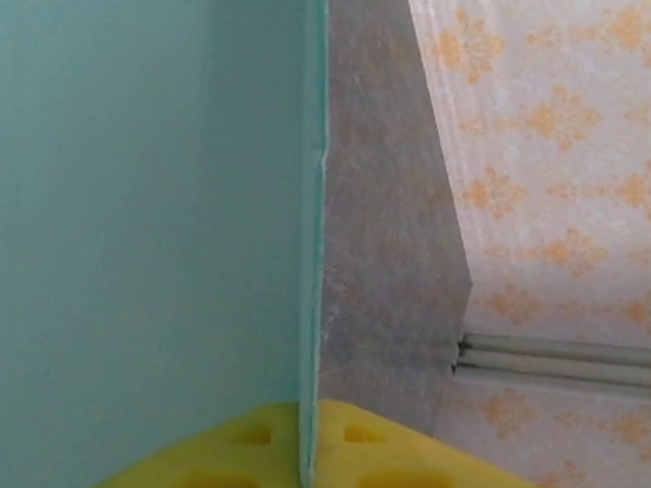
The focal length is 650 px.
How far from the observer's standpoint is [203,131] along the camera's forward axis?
117 mm

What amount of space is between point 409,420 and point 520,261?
0.682 feet

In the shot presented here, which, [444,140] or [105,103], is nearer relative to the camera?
[105,103]

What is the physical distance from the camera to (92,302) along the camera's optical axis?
0.124 metres

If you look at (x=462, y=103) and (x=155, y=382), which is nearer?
(x=155, y=382)

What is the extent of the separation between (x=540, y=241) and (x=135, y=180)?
523 millimetres

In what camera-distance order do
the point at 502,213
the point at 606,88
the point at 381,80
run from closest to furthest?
1. the point at 381,80
2. the point at 606,88
3. the point at 502,213

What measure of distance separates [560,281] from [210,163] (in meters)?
0.556

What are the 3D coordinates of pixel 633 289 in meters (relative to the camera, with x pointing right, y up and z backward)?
(0.277, -0.040, -0.593)

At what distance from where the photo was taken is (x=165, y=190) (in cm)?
12.0

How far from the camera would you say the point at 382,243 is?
1.416ft

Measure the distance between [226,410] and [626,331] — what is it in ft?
1.971

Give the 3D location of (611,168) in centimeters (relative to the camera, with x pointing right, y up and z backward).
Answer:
(22.6, 6.0, -51.2)

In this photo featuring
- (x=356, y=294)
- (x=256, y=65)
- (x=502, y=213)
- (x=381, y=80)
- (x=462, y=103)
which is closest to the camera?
(x=256, y=65)

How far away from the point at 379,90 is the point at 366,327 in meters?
0.152

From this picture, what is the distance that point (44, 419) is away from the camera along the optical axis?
12.7 centimetres

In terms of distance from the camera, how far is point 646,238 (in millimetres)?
548

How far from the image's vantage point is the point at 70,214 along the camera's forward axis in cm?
12.5

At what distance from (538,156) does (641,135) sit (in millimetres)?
78

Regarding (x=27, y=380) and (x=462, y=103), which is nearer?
(x=27, y=380)

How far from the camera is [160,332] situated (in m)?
0.121

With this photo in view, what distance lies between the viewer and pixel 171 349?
0.120 metres

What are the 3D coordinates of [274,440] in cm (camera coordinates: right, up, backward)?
(-0.6, -2.4, -8.1)
